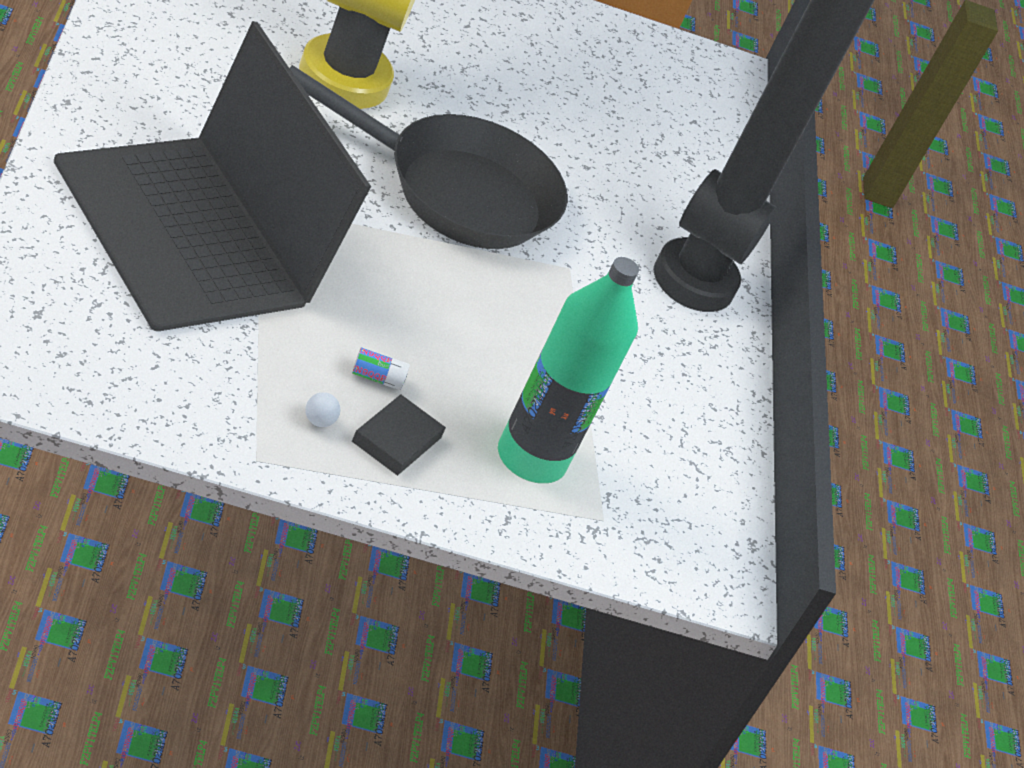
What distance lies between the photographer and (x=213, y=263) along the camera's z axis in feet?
8.413

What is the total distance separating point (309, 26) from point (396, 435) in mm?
791

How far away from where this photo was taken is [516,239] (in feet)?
9.038

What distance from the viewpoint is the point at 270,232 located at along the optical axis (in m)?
2.617

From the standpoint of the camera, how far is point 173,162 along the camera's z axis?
267.0 cm

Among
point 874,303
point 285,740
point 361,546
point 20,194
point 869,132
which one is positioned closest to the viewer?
point 20,194

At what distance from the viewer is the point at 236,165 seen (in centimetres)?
266.3

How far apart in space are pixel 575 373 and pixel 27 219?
0.686 m

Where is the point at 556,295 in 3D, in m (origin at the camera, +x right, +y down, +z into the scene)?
(0.057, -0.114, 2.755)

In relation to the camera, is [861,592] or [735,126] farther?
[861,592]

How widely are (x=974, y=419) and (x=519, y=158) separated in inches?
60.14

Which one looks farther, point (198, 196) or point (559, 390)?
point (198, 196)

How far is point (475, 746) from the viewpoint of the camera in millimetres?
3152

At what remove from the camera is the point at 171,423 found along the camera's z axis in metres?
2.380

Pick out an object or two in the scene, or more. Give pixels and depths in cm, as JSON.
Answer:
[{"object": "box", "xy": [398, 434], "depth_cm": 245.3}, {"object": "ball", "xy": [322, 409], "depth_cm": 242.2}]

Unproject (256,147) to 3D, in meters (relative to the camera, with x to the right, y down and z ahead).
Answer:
(-0.313, -0.290, 2.628)

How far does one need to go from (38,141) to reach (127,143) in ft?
0.371

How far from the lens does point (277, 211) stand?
2.603 meters
